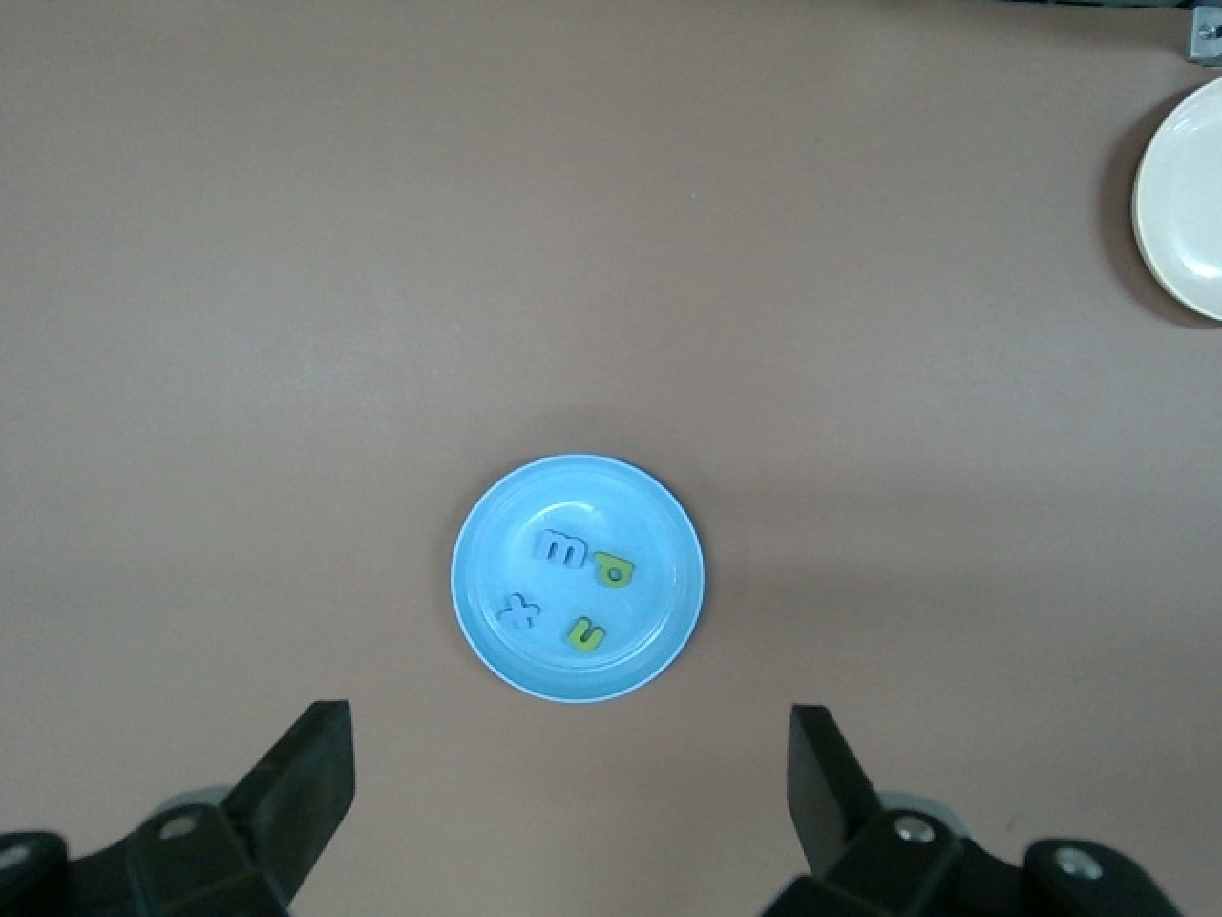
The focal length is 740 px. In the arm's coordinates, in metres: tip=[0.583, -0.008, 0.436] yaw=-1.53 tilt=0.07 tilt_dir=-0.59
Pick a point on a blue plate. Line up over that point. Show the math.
Blue plate: pixel (579, 562)
Where the gripper would land: (582, 528)
Error right in the picture ≈ -0.003 m
Error up in the picture ≈ -0.028 m
Picture right, in the arm's axes = (cos(yaw), sin(yaw)) = (cos(-1.53), sin(-1.53)) = (0.041, -0.999)
Picture up, in the arm's axes = (-sin(yaw), cos(yaw)) = (0.999, 0.041)
Move = error right × picture right + error up × picture up = -0.003 × (0.041, -0.999) + (-0.028) × (0.999, 0.041) = (-0.028, 0.002) m
New position = tip + move = (0.583, -0.008) + (-0.028, 0.002) = (0.555, -0.006) m
Length of the move = √((-0.028)² + 0.002²) = 0.028 m
Lined up already (within 0.02 m)? 0.028 ≥ 0.02, so no
